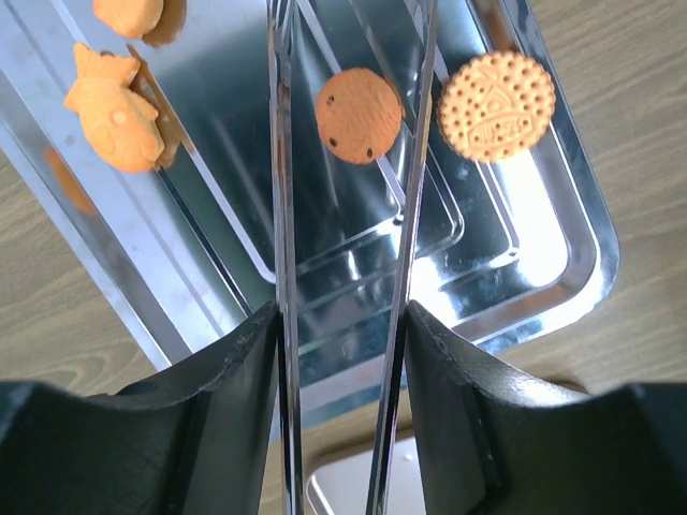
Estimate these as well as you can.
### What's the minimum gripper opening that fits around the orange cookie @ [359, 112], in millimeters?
About 43 mm

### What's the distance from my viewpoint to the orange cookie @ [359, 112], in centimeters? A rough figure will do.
About 20 cm

